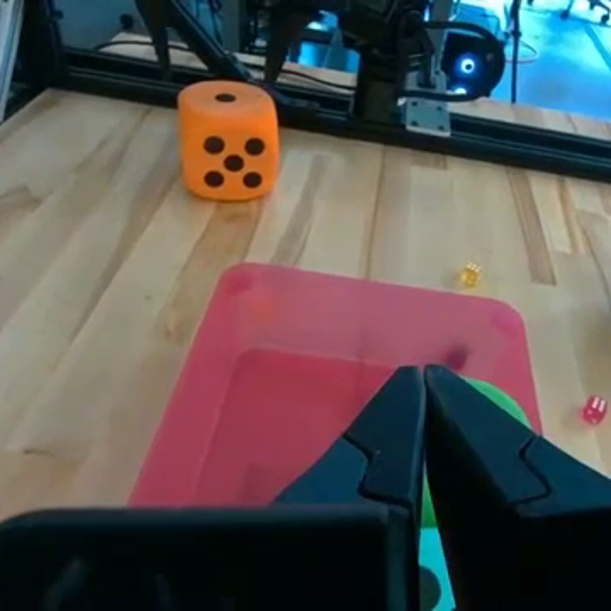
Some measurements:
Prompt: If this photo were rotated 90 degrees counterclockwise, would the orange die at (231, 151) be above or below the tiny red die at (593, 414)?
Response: below

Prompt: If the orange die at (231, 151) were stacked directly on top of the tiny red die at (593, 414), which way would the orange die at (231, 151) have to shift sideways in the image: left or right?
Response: right

